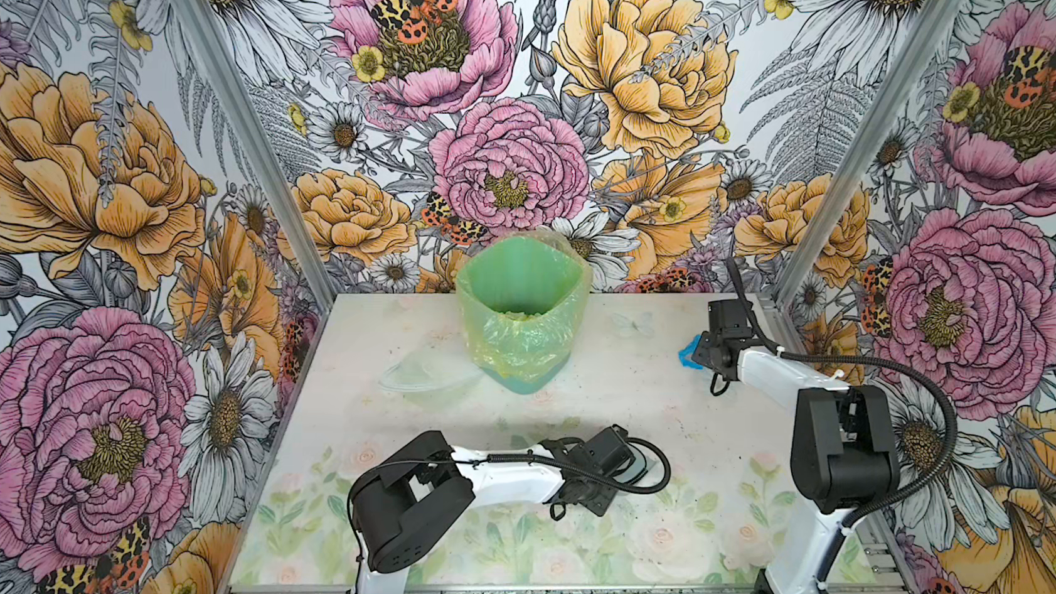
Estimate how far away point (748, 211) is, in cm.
109.0
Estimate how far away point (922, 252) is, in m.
0.84
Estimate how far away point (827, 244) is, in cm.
109.6
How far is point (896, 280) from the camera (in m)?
0.90
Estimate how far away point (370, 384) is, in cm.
105.7
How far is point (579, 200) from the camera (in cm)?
105.5
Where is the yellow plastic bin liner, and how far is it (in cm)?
(523, 297), 107.3 cm
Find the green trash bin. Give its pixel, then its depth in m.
(524, 297), 1.072 m
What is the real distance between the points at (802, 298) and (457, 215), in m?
0.89
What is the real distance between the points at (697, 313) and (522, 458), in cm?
79.3
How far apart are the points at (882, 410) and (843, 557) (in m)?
0.45
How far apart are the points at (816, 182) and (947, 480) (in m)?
0.63
